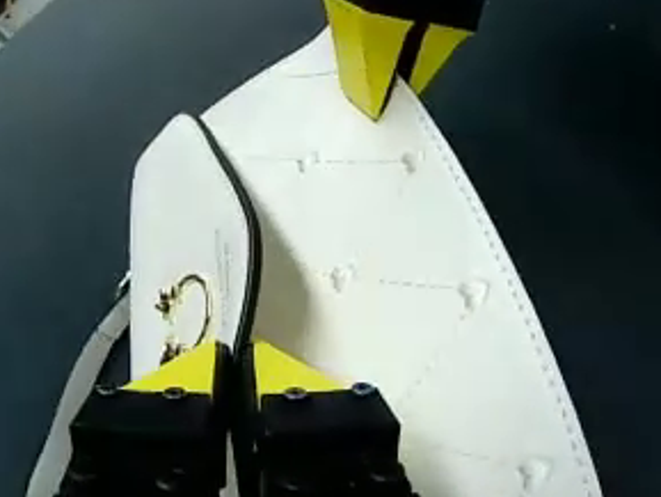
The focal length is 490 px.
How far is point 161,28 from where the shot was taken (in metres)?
0.36

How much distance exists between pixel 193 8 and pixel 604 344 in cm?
37.5

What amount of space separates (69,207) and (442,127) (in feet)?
0.81

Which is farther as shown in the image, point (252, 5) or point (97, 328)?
point (252, 5)

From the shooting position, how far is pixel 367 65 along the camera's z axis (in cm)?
14.7

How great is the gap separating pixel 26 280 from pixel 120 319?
4.28 inches

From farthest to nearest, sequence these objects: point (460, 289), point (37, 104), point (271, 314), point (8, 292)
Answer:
point (37, 104) > point (8, 292) > point (271, 314) > point (460, 289)

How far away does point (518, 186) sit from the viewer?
0.636ft

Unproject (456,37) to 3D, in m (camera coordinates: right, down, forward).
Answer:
(0.046, -0.070, 0.154)

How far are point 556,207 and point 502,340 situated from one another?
95 mm

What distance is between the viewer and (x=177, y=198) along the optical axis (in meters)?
0.18

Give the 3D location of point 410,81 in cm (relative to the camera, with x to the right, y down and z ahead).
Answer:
(2.9, -5.6, 16.0)

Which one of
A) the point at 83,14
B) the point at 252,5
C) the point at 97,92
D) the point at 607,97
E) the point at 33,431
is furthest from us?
the point at 83,14

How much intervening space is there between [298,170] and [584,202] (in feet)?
0.39

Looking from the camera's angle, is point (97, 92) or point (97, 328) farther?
point (97, 92)

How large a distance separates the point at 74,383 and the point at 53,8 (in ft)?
1.82

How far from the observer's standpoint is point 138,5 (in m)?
0.40

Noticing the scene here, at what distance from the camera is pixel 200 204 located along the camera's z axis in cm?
16.9

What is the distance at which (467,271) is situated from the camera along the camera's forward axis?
0.405 ft

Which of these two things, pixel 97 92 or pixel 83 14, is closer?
pixel 97 92

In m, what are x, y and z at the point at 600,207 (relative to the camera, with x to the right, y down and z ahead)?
(0.112, -0.012, 0.176)

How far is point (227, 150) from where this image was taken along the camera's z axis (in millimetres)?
182

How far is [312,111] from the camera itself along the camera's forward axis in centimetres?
17.0
